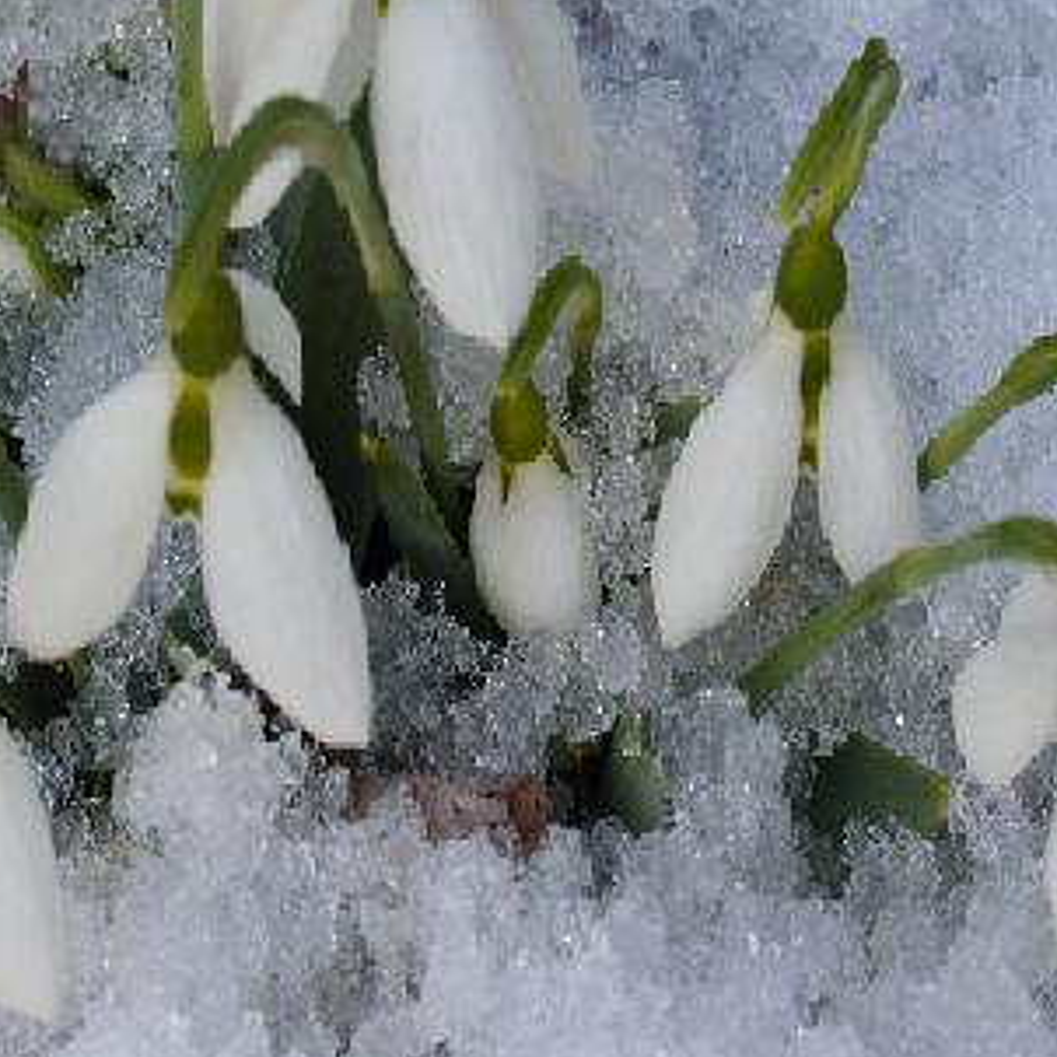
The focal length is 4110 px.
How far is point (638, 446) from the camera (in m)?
0.26
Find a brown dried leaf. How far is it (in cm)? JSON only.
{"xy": [460, 803], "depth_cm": 24.4}
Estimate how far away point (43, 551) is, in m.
0.21
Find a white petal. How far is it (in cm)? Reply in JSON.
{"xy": [453, 141], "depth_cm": 20.3}
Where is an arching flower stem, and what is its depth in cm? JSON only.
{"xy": [964, 558], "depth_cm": 21.1}
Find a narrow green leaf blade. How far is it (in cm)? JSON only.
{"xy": [330, 348], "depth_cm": 23.9}
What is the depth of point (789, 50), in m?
0.29
